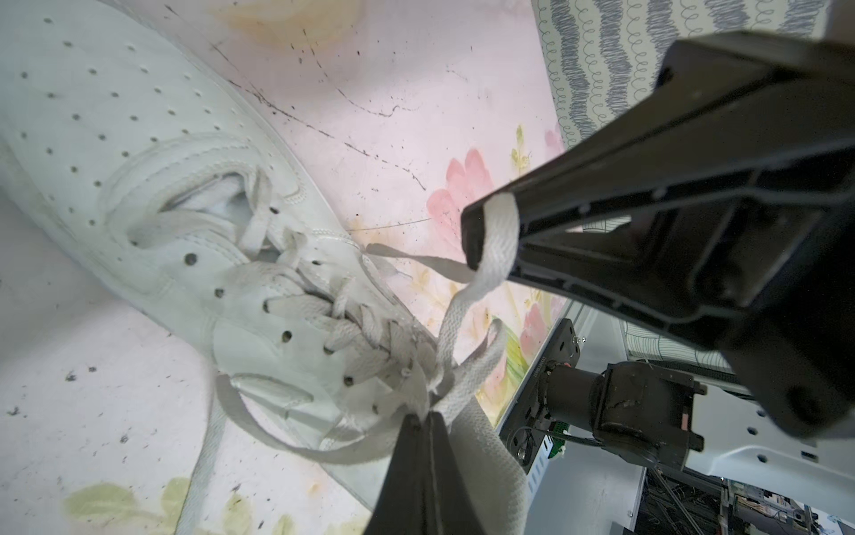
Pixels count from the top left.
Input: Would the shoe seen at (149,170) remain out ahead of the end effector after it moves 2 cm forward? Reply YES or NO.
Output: YES
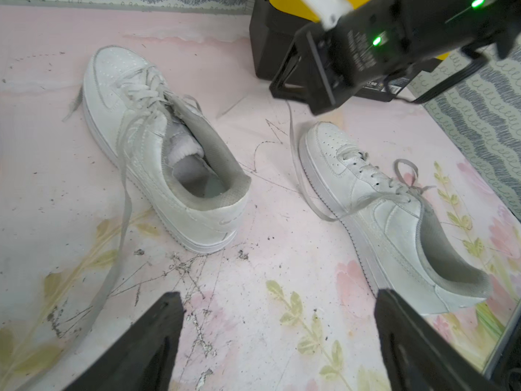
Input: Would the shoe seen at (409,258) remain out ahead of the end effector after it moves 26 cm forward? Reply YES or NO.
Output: NO
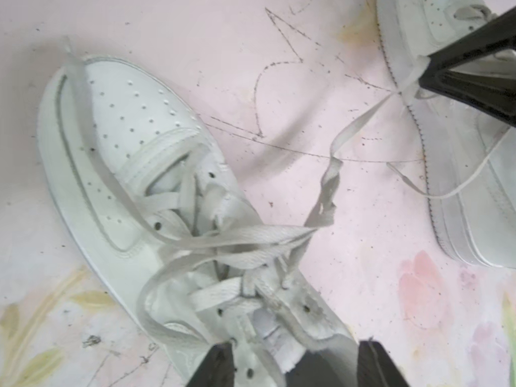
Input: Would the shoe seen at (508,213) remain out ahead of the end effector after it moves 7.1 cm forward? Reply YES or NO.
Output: YES
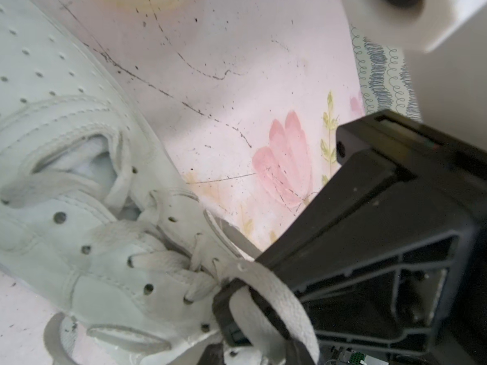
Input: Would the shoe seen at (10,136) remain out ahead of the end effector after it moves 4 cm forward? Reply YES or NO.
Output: NO
